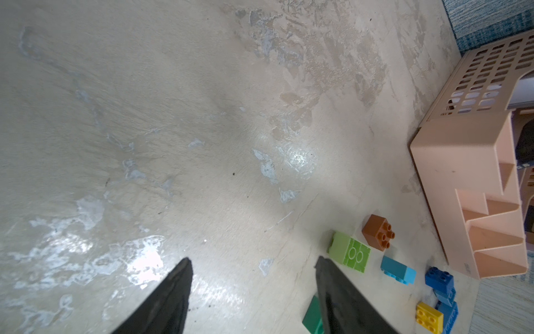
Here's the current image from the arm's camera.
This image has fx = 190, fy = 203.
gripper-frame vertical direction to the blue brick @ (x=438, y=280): Down
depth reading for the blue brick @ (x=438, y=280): 0.341m
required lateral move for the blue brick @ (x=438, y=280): Right
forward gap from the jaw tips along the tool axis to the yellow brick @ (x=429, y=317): 0.116m
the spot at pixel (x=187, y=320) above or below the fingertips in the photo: Below
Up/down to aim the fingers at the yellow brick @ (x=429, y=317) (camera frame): Down
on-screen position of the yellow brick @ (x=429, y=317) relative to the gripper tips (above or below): Below
